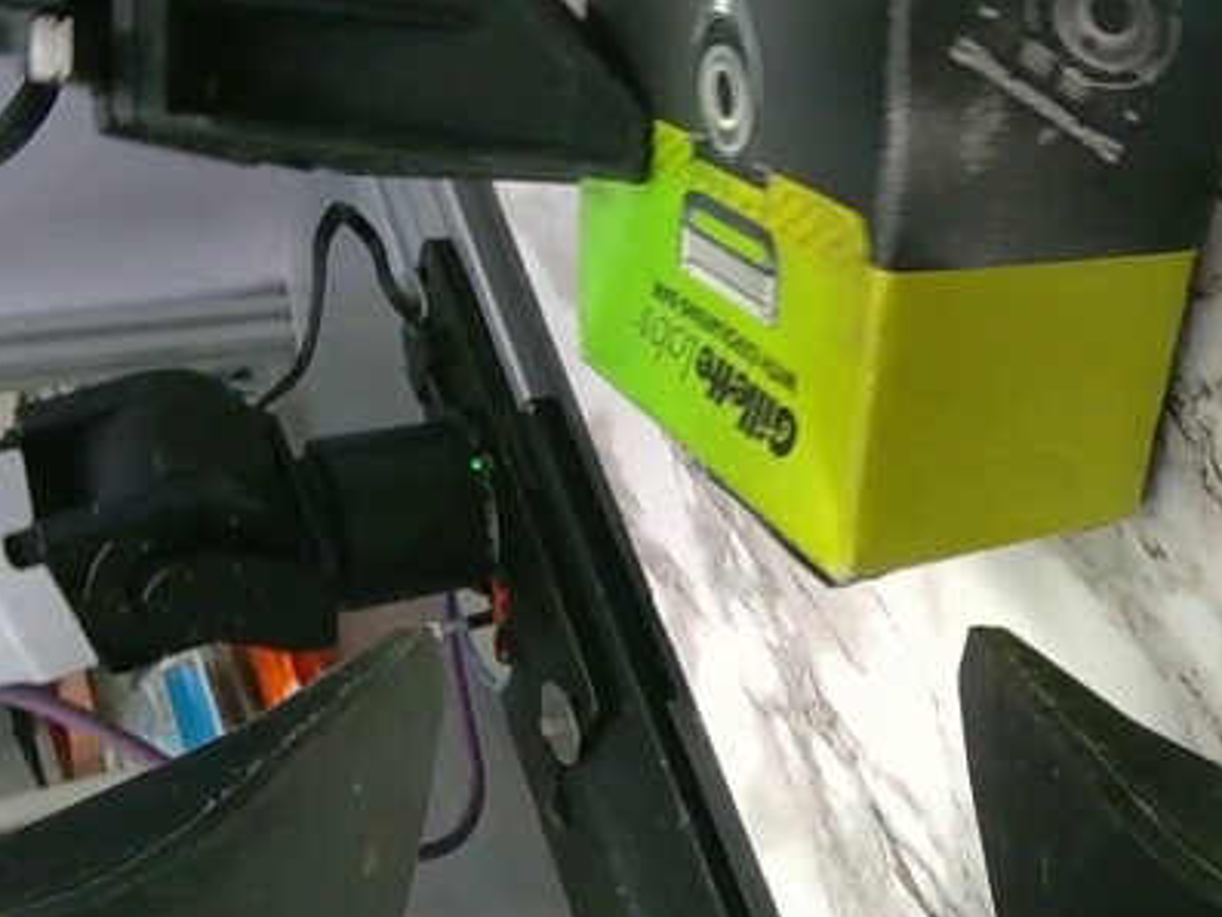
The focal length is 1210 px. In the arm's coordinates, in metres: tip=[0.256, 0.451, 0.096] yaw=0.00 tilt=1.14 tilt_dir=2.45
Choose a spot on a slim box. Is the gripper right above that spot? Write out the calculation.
Slim box: pixel (928, 4)
Where the gripper would land: (1150, 551)
Gap right in the image ≈ 0.008 m (as if seen from straight overhead; perspective puts the point's pixel left of the landing spot)
Gap up in the image ≈ 0.076 m
Image right, in the arm's axes = (cos(yaw), sin(yaw)) = (cos(0.00), sin(0.00)) = (1.000, 0.000)
Image up, in the arm's axes = (-sin(yaw), cos(yaw)) = (0.000, 1.000)
Move = gap right × image right + gap up × image up = 0.008 × (1.000, 0.000) + 0.076 × (0.000, 1.000) = (0.008, 0.076) m
New position = tip + move = (0.256, 0.451) + (0.008, 0.076) = (0.264, 0.527) m
Distance to move = √(0.008² + 0.076²) = 0.076 m
Lined up (within 0.02 m)? 0.076 ≥ 0.02, so no
